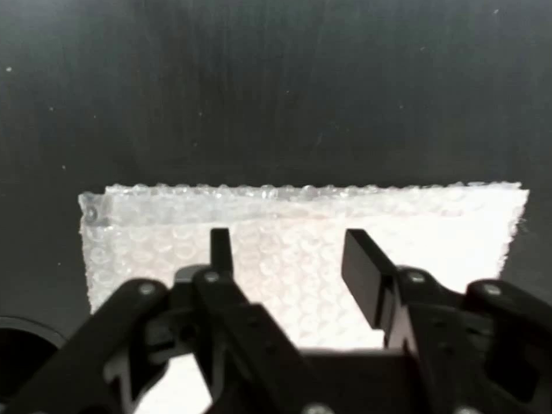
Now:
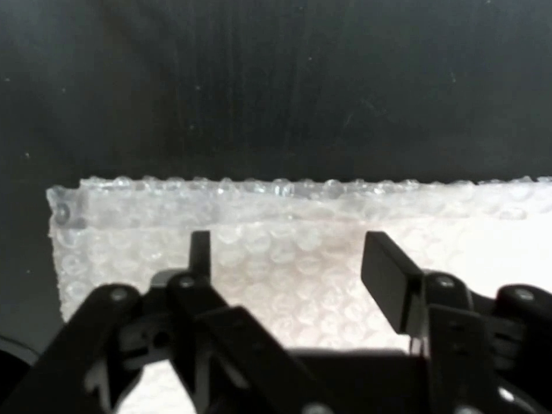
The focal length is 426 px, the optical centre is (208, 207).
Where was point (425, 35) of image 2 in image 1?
[376, 73]
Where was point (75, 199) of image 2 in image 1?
[101, 202]
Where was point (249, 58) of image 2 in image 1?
[241, 91]
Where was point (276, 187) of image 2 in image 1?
[263, 191]
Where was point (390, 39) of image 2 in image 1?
[349, 76]
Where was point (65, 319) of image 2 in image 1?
[92, 304]
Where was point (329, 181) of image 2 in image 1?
[306, 186]
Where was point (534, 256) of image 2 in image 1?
[473, 246]
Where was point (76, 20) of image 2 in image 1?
[107, 63]
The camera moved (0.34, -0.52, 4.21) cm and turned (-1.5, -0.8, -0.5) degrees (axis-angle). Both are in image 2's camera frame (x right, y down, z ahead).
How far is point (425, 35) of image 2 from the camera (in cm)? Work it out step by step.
In image 1: (376, 73)
Lens distortion: small
With the camera's turn undone = (376, 73) rotated by (1.5, 0.8, 0.5) degrees = (386, 61)
Disparity in x = 386 - 425 = -39 px
Pixels from centre = 386 - 208 = 178 px
Depth = (focal length × move right - pixels from centre × move ahead) / disparity = (426 × 0.34 - 178 × 4.21) / (-39) = (144.84 - 749.38) / (-39) = -604.54 / (-39) = 15.5 cm
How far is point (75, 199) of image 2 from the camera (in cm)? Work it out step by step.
In image 1: (101, 202)
Lens distortion: small
With the camera's turn undone = (101, 202) rotated by (1.5, 0.8, 0.5) degrees = (107, 190)
Disparity in x = 107 - 75 = 32 px
Pixels from centre = 107 - 208 = -101 px
Depth = (focal length × move right - pixels from centre × move ahead) / disparity = (426 × 0.34 - (-101) × 4.21) / 32 = (144.84 - (-425.21)) / 32 = 570.05 / 32 = 17.8 cm
